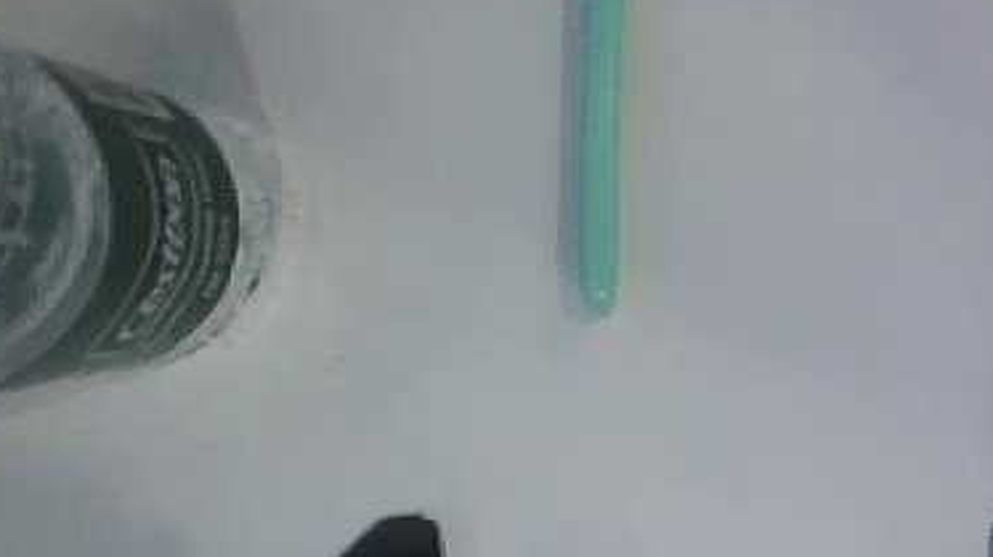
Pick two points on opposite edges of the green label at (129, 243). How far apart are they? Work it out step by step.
True span ≈ 5.2 cm
Edge pixels: (115, 366), (147, 95)
Span in the image = √((147 − 115)² + (366 − 95)²) = 273 px
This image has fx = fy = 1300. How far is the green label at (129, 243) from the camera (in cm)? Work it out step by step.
Depth = focal length × true span ÷ span in the image = 1300 × 5.2 ÷ 273 = 24.8 cm
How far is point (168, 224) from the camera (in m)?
0.240
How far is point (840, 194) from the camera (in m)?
0.292
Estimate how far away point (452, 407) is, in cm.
29.7
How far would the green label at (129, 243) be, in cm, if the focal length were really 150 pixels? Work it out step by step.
Depth = focal length × true span ÷ span in the image = 150 × 5.2 ÷ 273 = 2.9 cm
